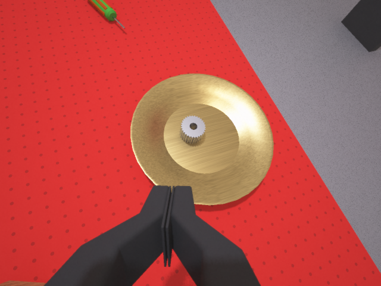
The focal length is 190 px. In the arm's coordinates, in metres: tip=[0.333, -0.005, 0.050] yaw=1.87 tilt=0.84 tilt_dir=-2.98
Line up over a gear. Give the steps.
Gear: at (190, 133)
Where the gripper would land if lowered straight down: (164, 216)
Offset right in the picture: about 0.026 m
Offset up in the picture: about 0.103 m
Picture right, in the arm's axes = (cos(yaw), sin(yaw)) = (cos(1.87), sin(1.87)) = (-0.295, 0.956)
Picture up, in the arm's axes = (-sin(yaw), cos(yaw)) = (-0.956, -0.295)
Move = offset right * picture right + offset up * picture up = 0.026 * (-0.295, 0.956) + 0.103 * (-0.956, -0.295) = (-0.106, -0.006) m
Target = tip + move = (0.333, -0.005) + (-0.106, -0.006) = (0.227, -0.011) m
Distance to move = sqrt((-0.106)^2 + (-0.006)^2) = 0.106 m
Lined up before the move (within 0.02 m)? 0.106 >= 0.02, so no
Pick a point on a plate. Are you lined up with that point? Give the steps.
Plate: at (222, 146)
Where the gripper would land if lowered straight down: (164, 216)
Offset right in the picture: about 0.076 m
Offset up in the picture: about 0.098 m
Picture right, in the arm's axes = (cos(yaw), sin(yaw)) = (cos(1.87), sin(1.87)) = (-0.295, 0.956)
Picture up, in the arm's axes = (-sin(yaw), cos(yaw)) = (-0.956, -0.295)
Move = offset right * picture right + offset up * picture up = 0.076 * (-0.295, 0.956) + 0.098 * (-0.956, -0.295) = (-0.116, 0.044) m
Target = tip + move = (0.333, -0.005) + (-0.116, 0.044) = (0.217, 0.039) m
Distance to move = sqrt((-0.116)^2 + 0.044^2) = 0.124 m
Lined up (within 0.02 m)? 0.124 >= 0.02, so no
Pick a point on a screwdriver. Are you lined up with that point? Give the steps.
Screwdriver: at (105, 10)
Where the gripper would land if lowered straight down: (164, 216)
Offset right in the picture: about -0.129 m
Offset up in the picture: about 0.334 m
Picture right, in the arm's axes = (cos(yaw), sin(yaw)) = (cos(1.87), sin(1.87)) = (-0.295, 0.956)
Picture up, in the arm's axes = (-sin(yaw), cos(yaw)) = (-0.956, -0.295)
Move = offset right * picture right + offset up * picture up = -0.129 * (-0.295, 0.956) + 0.334 * (-0.956, -0.295) = (-0.281, -0.222) m
Target = tip + move = (0.333, -0.005) + (-0.281, -0.222) = (0.052, -0.227) m
Distance to move = sqrt((-0.281)^2 + (-0.222)^2) = 0.358 m
Lined up (within 0.02 m)? 0.358 >= 0.02, so no
